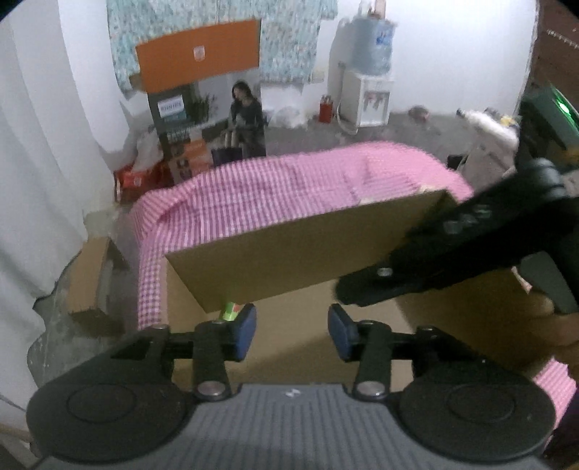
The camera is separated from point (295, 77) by 1.5 metres.
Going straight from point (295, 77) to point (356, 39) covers 0.5 metres.
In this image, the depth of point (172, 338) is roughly 0.1 metres.
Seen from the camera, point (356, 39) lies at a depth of 1.3 metres.
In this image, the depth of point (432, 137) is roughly 1.6 metres.
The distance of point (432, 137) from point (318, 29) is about 1.1 metres.
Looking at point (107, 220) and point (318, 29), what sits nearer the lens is point (107, 220).
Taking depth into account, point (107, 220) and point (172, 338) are 1.3 metres apart.
